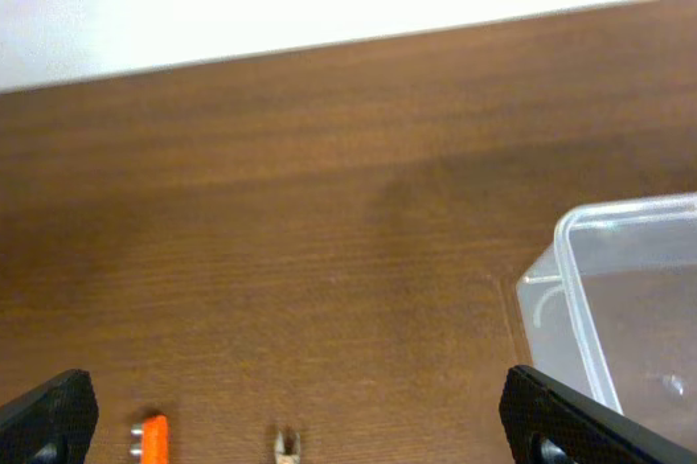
What forward distance along the approach axis separates the fingertips from the container near <622, 286> in millimetres? ~189 mm
how much do we shift the wrist sideways to center the fingers on the container near <622, 286>
I need it in millimetres. right 231 mm
